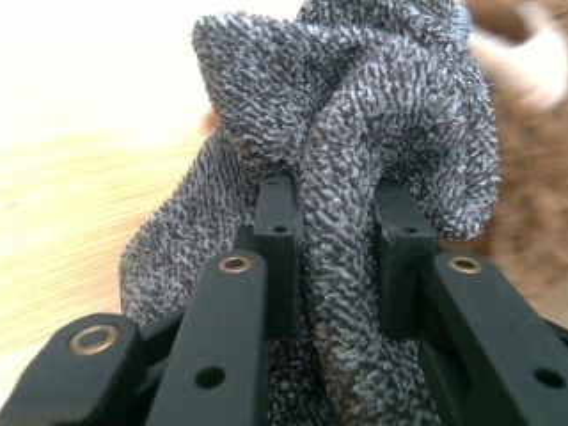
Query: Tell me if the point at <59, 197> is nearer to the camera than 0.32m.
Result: Yes.
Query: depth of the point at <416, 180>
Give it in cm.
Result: ~10.0cm.
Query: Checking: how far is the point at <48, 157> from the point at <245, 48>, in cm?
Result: ~14.5cm.
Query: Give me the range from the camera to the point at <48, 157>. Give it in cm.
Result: ~19.8cm.
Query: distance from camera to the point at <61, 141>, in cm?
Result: ~20.6cm.
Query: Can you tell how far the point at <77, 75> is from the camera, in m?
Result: ~0.237m.
